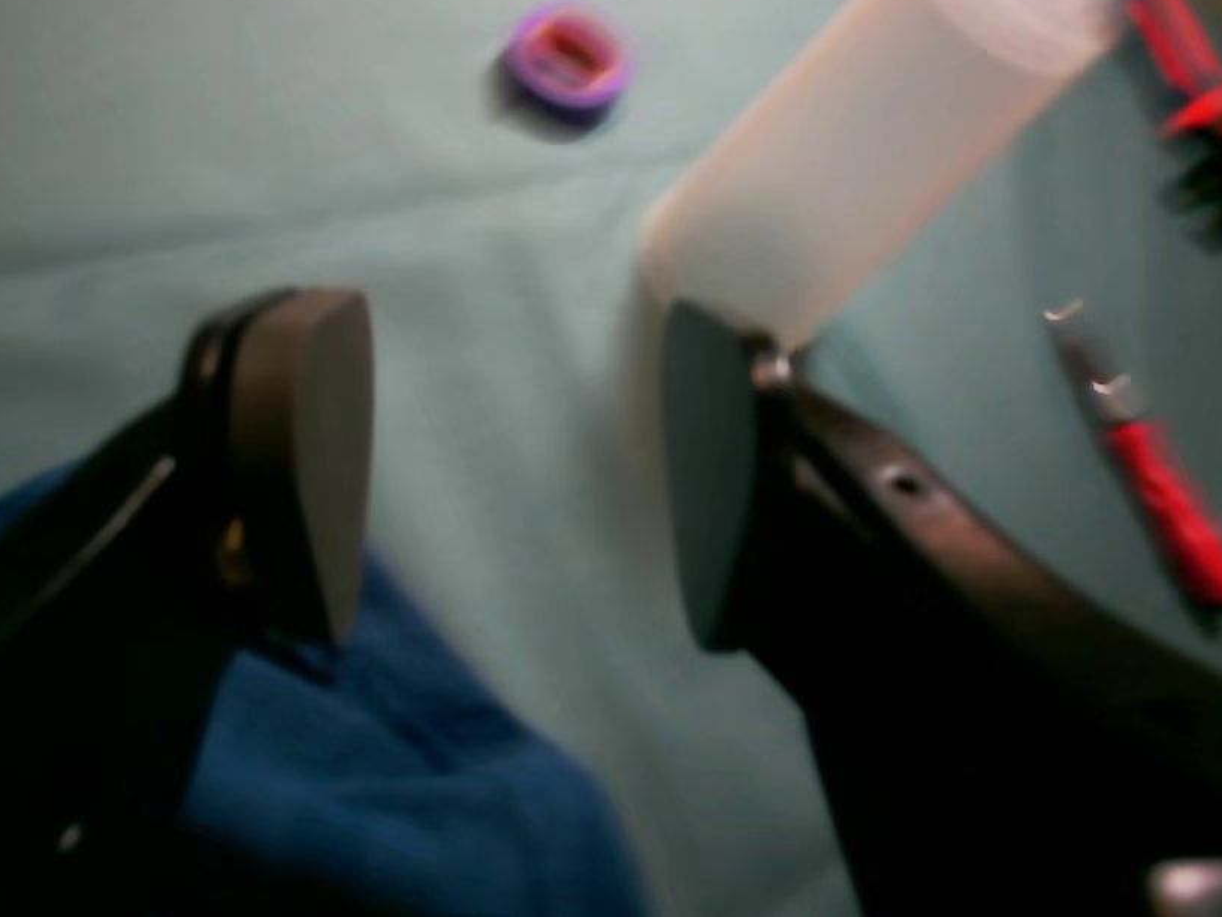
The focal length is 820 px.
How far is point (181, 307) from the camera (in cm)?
23.6
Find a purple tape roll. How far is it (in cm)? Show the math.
Position in the image: (564, 57)
Opposite edges: (520, 26), (618, 97)
Apparent size = √((618 − 520)² + (97 − 26)²) = 121 px
Real size ≈ 4.8 cm
Distance from the camera = focal length × real size / apparent size = 820 × 4.8 / 121 = 32.5 cm
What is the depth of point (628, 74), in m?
0.36
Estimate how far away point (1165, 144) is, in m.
0.52
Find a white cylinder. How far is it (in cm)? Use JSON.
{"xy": [969, 27], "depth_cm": 22.1}
